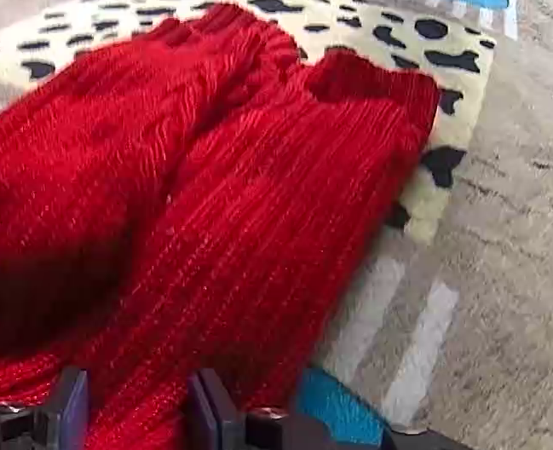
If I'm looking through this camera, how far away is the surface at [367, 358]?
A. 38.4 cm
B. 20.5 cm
B
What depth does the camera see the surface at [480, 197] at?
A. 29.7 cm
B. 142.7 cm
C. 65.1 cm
A
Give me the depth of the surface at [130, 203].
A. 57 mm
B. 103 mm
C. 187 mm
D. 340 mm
C
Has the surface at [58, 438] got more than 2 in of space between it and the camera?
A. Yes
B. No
A
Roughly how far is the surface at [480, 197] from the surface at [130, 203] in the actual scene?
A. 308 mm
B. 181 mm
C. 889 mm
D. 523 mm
B
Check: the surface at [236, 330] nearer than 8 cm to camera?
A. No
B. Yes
A
